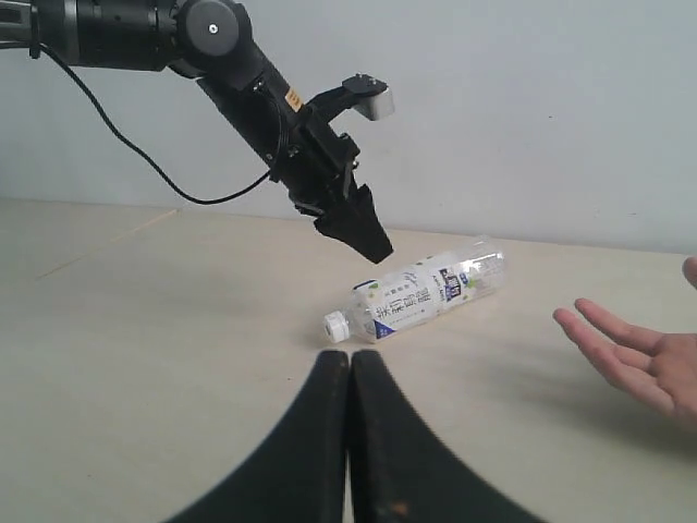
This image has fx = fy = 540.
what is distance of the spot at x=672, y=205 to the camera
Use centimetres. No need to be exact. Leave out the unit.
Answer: 63
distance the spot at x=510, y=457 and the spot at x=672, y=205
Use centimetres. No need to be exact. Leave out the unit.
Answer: 40
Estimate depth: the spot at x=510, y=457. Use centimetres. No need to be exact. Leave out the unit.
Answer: 41
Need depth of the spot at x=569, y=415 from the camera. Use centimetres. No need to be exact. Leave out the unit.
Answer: 44
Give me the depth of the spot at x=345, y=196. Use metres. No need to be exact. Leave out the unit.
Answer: 0.45
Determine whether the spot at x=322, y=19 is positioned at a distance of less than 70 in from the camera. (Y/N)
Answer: Y.
